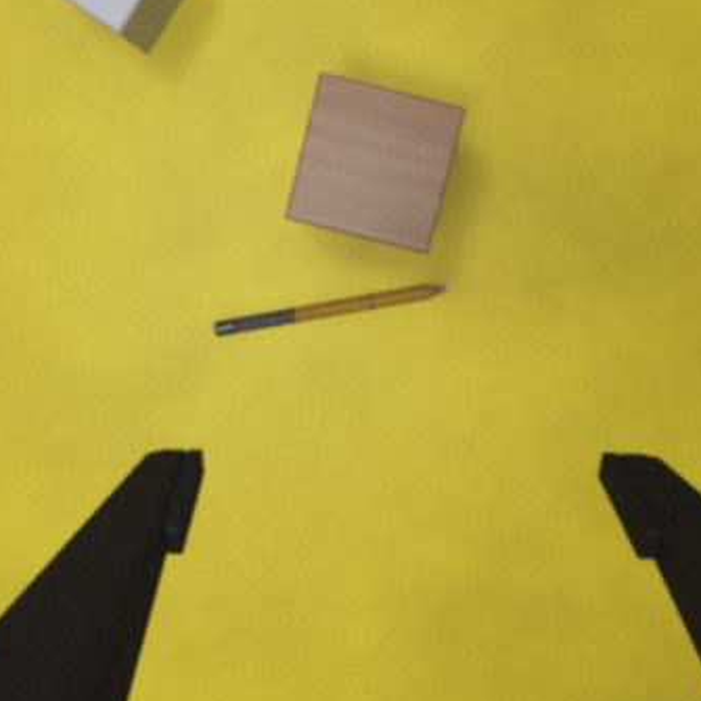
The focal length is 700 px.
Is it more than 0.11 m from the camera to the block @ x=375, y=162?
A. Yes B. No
A. Yes
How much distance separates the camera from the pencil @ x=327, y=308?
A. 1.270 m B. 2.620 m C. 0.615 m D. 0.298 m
D. 0.298 m
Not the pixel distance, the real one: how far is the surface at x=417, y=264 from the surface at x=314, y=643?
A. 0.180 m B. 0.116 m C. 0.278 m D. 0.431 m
A. 0.180 m
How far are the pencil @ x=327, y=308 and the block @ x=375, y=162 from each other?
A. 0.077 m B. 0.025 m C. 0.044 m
A. 0.077 m
